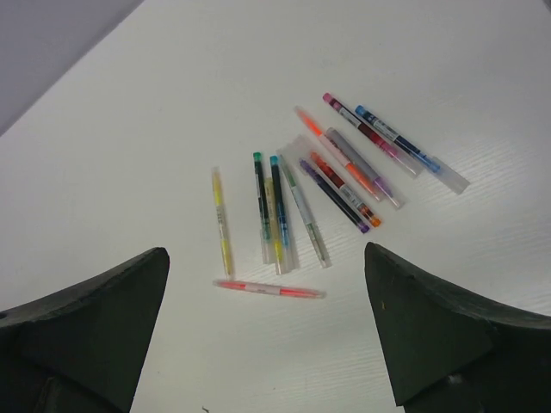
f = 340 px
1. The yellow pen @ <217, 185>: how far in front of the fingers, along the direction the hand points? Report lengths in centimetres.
23.6 cm.
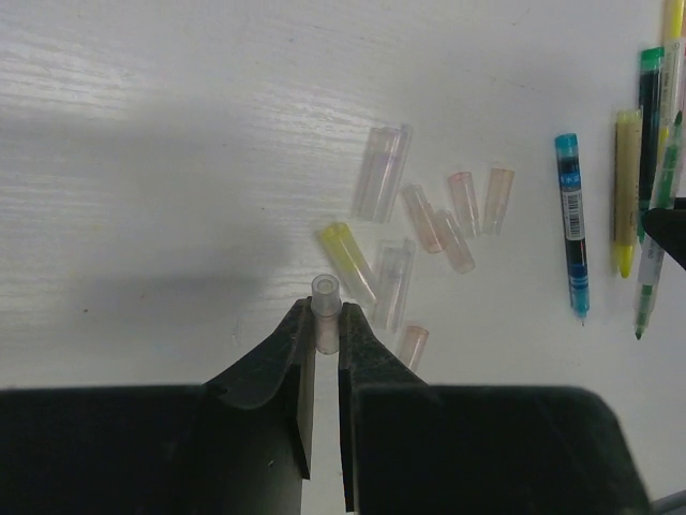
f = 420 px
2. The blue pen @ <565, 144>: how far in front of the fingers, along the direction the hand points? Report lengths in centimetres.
10.2 cm.
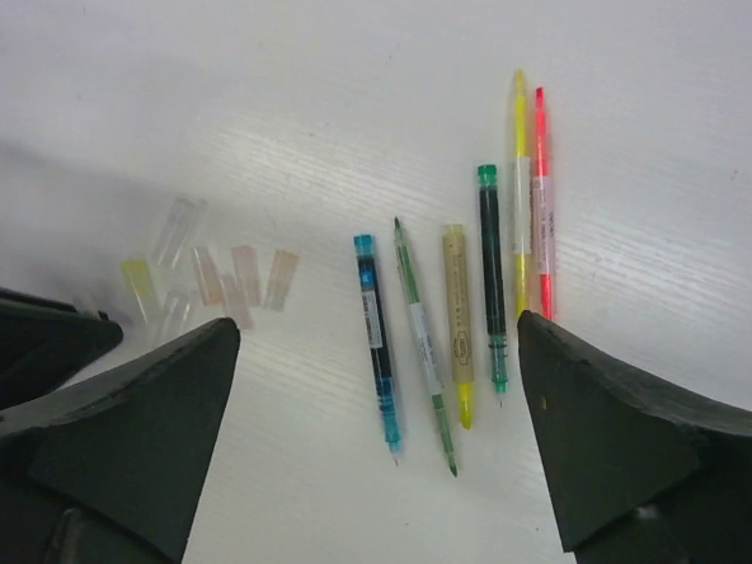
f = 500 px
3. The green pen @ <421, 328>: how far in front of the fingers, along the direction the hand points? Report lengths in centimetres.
6.1 cm.
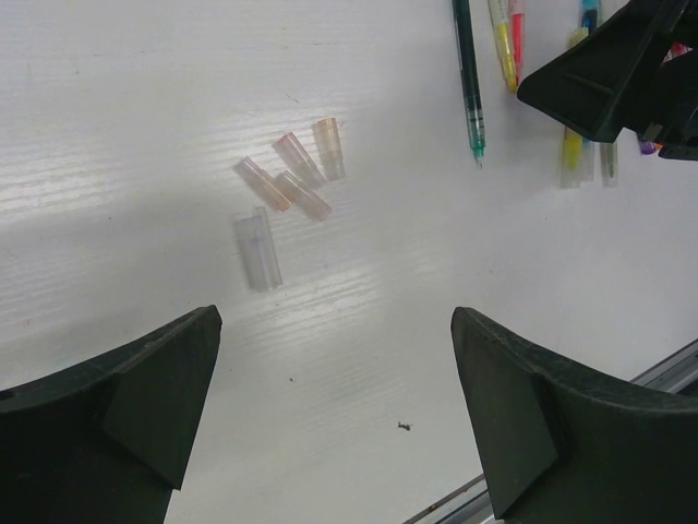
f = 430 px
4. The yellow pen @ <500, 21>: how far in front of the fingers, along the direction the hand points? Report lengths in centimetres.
22.2 cm.
